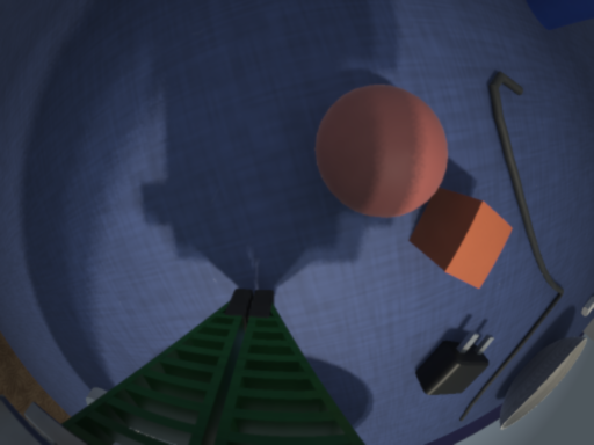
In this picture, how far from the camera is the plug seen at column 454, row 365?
Around 94 mm.
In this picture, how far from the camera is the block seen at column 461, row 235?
Around 65 mm.
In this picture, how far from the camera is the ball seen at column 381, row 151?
Around 47 mm.
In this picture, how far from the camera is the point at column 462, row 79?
Around 73 mm.
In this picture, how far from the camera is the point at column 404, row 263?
Around 98 mm.
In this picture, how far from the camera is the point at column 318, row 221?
Around 92 mm.
